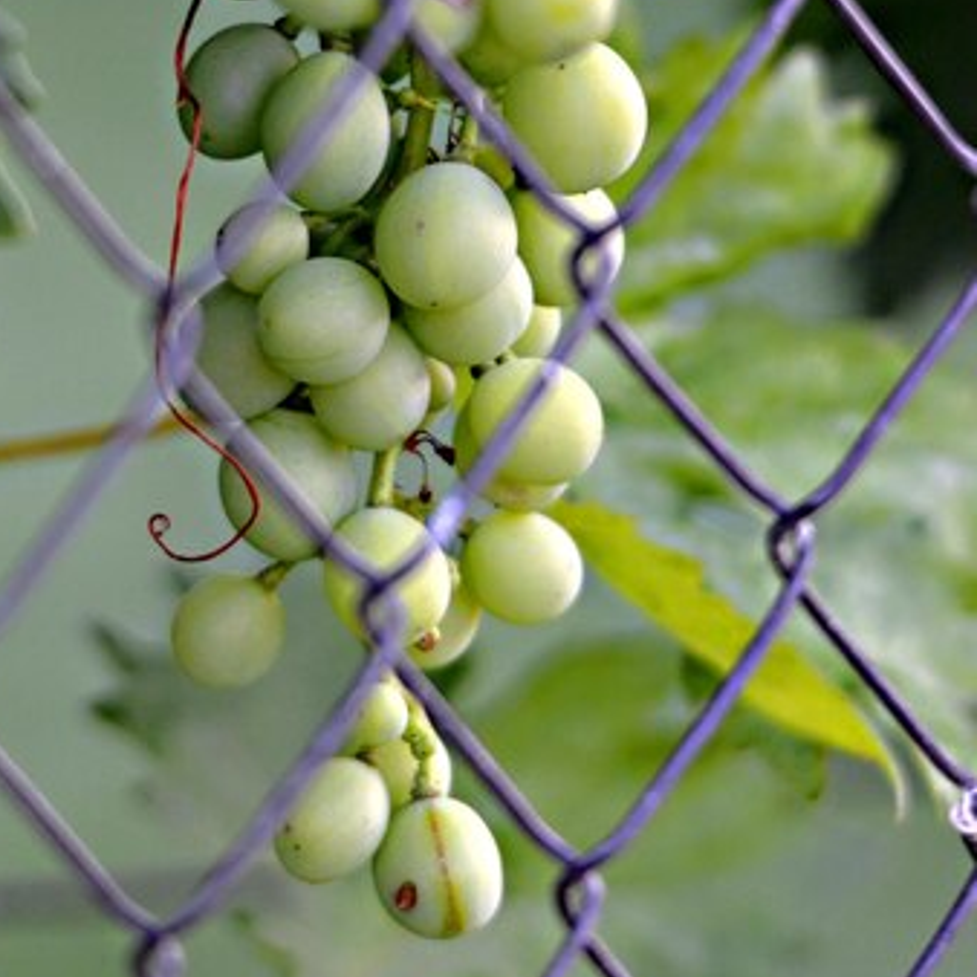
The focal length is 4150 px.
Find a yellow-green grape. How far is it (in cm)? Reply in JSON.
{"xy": [302, 472], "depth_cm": 42.2}
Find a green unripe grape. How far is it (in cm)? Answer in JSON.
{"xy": [339, 140], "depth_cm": 40.9}
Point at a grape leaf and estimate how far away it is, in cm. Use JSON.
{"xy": [718, 631], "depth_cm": 51.1}
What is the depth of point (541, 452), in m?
0.424
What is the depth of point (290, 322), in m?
0.415
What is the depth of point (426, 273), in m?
0.409
